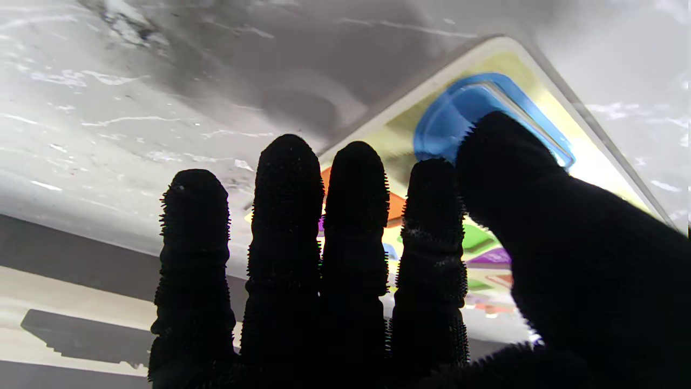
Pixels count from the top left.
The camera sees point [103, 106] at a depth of 0.117 meters.
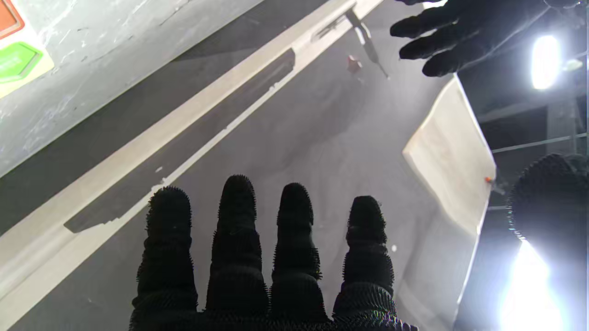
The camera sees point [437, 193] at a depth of 0.926 meters.
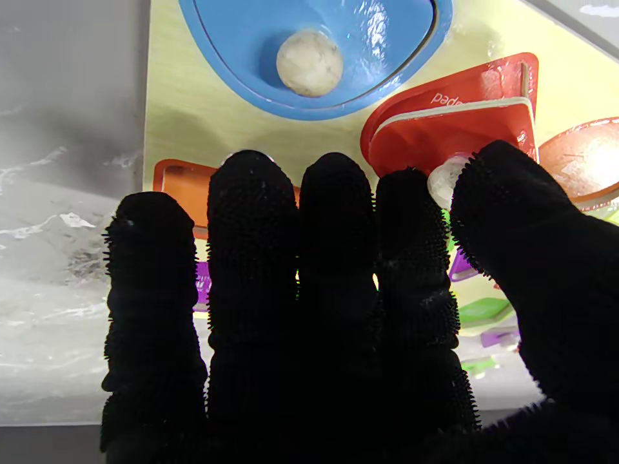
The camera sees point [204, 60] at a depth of 0.085 meters.
